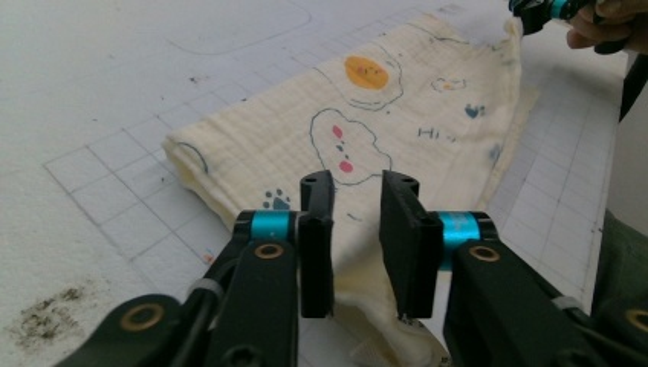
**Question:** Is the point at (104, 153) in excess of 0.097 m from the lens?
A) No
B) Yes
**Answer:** B) Yes

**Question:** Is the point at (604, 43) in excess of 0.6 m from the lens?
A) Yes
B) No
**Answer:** B) No

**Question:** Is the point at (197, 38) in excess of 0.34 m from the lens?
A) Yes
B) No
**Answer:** B) No

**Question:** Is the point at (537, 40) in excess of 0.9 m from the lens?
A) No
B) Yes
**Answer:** A) No

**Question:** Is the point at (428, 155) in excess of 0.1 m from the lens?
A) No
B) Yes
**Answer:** B) Yes

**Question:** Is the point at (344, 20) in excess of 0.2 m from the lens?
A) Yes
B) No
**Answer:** A) Yes

